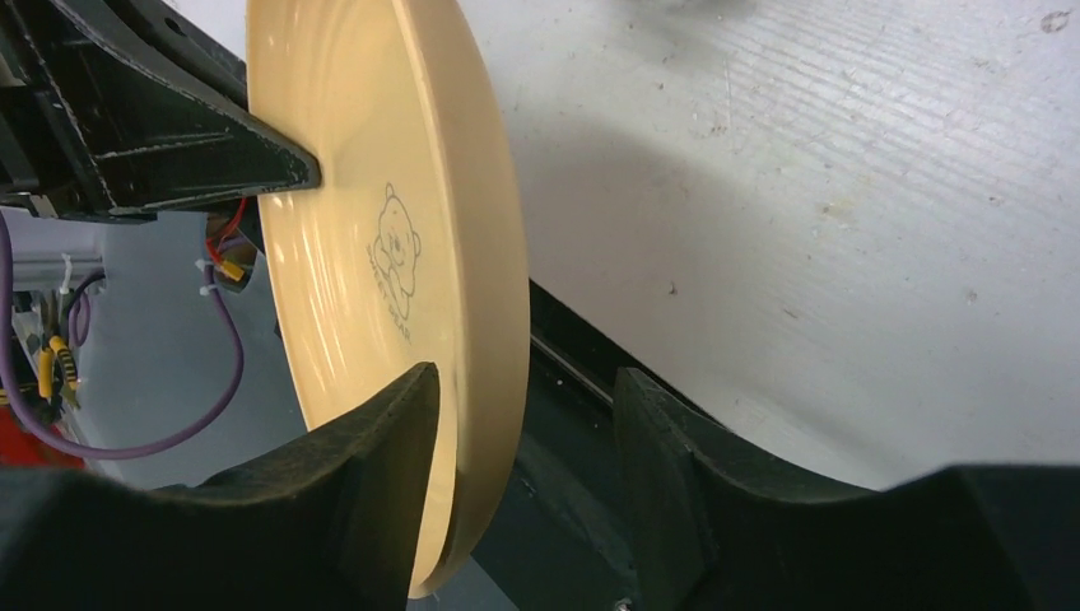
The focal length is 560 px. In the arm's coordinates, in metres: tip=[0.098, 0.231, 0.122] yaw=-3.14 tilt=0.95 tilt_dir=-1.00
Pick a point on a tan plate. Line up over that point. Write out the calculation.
Tan plate: pixel (395, 245)
Spot straight below the gripper: (690, 321)
Offset right in the image: about -0.063 m
Offset up in the image: about 0.034 m
Image right, in the arm's axes = (cos(yaw), sin(yaw)) = (cos(-3.14), sin(-3.14)) = (-1.000, -0.002)
Image up, in the arm's axes = (-sin(yaw), cos(yaw)) = (0.002, -1.000)
Move = offset right * image right + offset up * image up = -0.063 * (-1.000, -0.002) + 0.034 * (0.002, -1.000) = (0.063, -0.034) m
Goal = tip + move = (0.098, 0.231) + (0.063, -0.034) = (0.161, 0.197) m
Length of the move = sqrt(0.063^2 + (-0.034)^2) = 0.072 m
Lined up before moving (within 0.02 m)? 0.072 >= 0.02, so no
